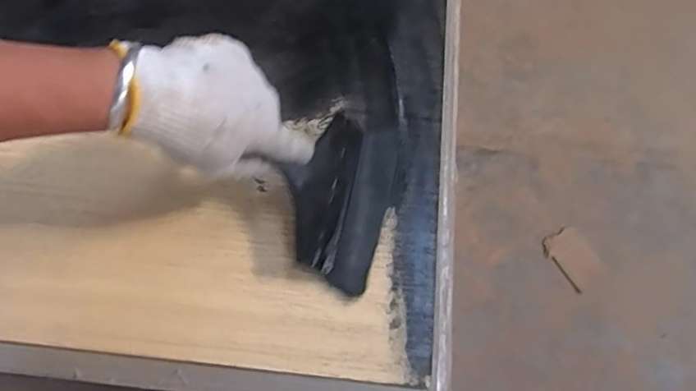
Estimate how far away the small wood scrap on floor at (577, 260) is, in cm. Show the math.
Edge pixels: (550, 233), (594, 283)
Real span ≈ 18.9 cm
Span in the image = √((594 - 550)² + (283 - 233)²) = 67 px
Focal length ≈ 530 px
Distance = focal length · real span / span in the image = 530 · 18.9 / 67 = 149.5 cm
